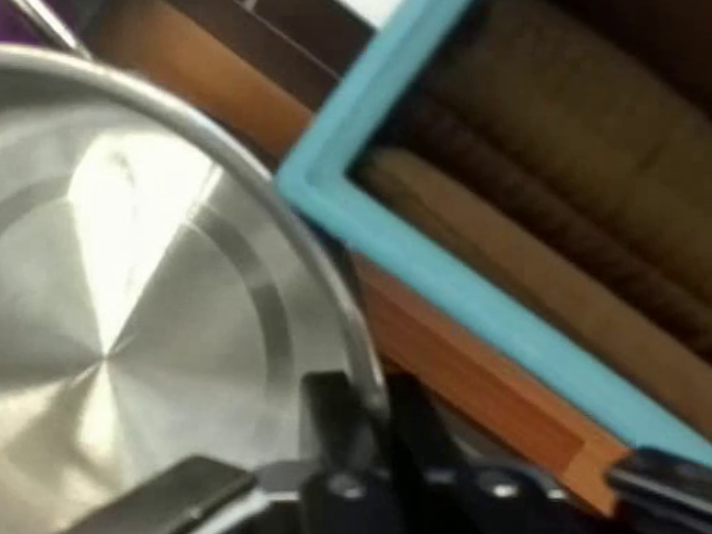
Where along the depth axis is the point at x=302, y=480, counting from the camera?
126 millimeters
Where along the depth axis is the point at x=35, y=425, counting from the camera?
199 millimeters
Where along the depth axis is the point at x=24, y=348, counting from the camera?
197 millimeters
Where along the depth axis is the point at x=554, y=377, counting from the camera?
164 millimeters
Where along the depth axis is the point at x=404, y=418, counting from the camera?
151 millimeters
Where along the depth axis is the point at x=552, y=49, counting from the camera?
207 millimeters
